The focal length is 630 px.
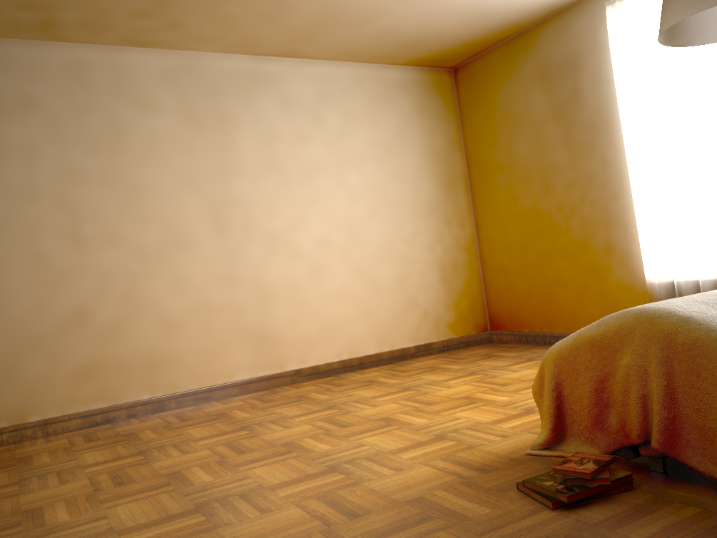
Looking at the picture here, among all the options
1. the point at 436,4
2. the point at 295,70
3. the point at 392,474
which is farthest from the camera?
the point at 295,70

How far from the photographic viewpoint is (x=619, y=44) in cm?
402

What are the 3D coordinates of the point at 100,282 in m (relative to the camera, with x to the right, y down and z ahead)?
(-1.65, 0.09, 4.07)

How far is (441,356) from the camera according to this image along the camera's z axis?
5.11m

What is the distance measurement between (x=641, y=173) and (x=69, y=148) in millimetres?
3673

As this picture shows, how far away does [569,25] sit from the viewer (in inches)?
175

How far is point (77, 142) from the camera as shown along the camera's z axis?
4.04 meters

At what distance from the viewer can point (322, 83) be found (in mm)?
4952

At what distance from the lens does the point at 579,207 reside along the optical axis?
4579 millimetres

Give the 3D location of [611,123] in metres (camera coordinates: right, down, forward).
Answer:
(1.73, -1.00, 4.26)

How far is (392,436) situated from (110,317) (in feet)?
7.11

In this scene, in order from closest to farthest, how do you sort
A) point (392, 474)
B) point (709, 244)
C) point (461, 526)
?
point (461, 526) < point (392, 474) < point (709, 244)

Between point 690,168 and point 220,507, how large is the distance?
3206mm

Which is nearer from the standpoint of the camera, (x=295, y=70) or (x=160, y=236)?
(x=160, y=236)

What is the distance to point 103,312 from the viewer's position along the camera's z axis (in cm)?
407

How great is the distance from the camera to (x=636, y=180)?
406 cm

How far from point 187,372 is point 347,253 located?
4.89 feet

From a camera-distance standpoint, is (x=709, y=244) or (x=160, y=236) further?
(x=160, y=236)

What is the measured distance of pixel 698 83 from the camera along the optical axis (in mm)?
3617

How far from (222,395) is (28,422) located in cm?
118

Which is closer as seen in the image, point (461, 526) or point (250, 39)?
point (461, 526)

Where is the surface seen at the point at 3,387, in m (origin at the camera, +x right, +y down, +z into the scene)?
(-2.09, 0.69, 3.78)

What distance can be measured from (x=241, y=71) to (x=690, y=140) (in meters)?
3.08
